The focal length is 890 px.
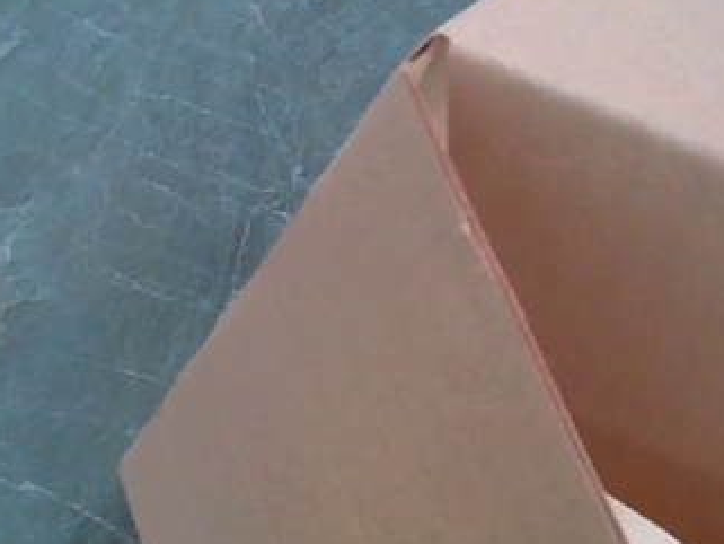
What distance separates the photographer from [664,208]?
0.205 feet

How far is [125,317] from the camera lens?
0.581ft

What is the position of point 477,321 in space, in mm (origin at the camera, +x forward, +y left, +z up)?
(63, -8, -4)

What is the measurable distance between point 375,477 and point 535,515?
0.77 inches

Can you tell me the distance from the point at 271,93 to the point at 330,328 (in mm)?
152

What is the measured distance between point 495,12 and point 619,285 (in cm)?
2.3

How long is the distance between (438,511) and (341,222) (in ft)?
0.08

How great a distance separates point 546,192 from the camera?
6.6 cm

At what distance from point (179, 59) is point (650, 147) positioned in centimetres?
17.0

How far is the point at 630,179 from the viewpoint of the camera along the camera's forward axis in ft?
0.20

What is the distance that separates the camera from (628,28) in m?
0.07

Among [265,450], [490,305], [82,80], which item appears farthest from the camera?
[82,80]

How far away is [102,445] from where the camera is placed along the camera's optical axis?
0.16 meters

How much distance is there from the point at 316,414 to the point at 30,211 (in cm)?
11.6

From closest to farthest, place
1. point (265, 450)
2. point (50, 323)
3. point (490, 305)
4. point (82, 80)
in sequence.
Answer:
point (490, 305) < point (265, 450) < point (50, 323) < point (82, 80)

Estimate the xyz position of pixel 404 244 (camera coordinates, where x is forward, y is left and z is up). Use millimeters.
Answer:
(67, -3, 2)

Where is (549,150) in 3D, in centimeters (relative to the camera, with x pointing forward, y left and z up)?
(6.4, -1.4, 0.9)

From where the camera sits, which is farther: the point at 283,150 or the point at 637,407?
the point at 283,150

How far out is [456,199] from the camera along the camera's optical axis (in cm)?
6.2

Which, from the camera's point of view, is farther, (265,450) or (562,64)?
(265,450)

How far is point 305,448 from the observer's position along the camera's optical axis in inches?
3.42

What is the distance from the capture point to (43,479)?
0.16 metres
